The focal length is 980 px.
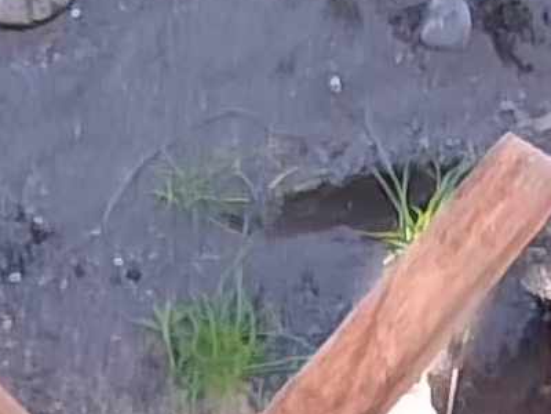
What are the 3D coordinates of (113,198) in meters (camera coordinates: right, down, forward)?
(-0.148, -0.009, 0.910)

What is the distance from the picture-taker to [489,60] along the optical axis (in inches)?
40.33

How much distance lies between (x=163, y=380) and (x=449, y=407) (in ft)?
0.77

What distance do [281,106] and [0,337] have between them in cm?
34.1

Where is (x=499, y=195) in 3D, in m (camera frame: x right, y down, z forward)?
(0.140, -0.007, 0.607)

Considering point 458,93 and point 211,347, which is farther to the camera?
point 458,93

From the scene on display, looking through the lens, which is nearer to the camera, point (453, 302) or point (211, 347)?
point (453, 302)

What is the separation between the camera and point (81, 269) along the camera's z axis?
86.7 centimetres

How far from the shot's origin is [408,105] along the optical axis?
0.98m

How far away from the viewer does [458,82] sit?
100.8cm

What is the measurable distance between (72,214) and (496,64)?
0.46 metres

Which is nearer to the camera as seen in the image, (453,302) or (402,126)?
(453,302)

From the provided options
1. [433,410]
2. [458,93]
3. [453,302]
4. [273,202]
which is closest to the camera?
[453,302]

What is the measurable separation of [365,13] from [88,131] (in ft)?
1.06

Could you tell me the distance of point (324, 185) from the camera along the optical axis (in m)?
0.91

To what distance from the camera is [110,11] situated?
1045 mm

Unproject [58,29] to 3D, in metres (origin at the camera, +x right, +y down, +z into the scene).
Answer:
(-0.226, -0.185, 1.027)

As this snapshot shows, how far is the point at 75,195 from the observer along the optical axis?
0.91 m

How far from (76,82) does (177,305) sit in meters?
0.29

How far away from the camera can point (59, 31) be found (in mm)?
1027

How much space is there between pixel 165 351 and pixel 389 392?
11.79 inches

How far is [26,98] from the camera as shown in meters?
0.97

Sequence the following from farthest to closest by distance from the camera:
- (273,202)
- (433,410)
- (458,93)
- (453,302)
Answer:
(458,93) → (273,202) → (433,410) → (453,302)
